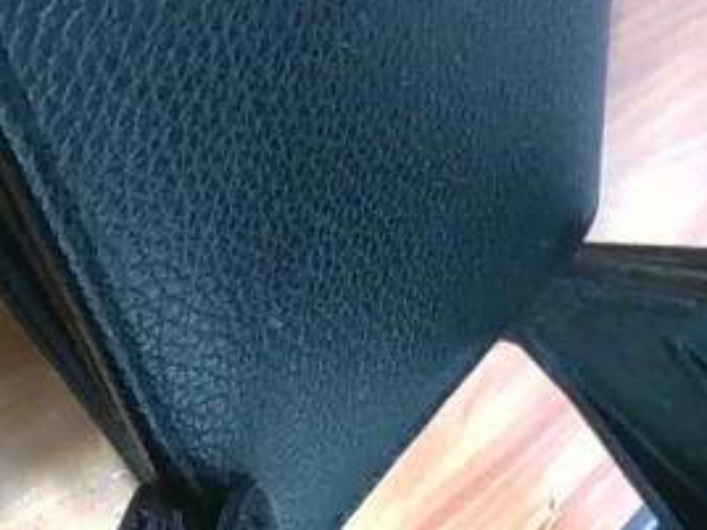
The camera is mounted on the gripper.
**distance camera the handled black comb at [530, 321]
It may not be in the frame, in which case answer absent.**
absent

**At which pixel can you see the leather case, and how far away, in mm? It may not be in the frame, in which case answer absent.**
[259, 75], 127 mm

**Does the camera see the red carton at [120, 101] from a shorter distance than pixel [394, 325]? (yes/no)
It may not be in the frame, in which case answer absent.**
absent

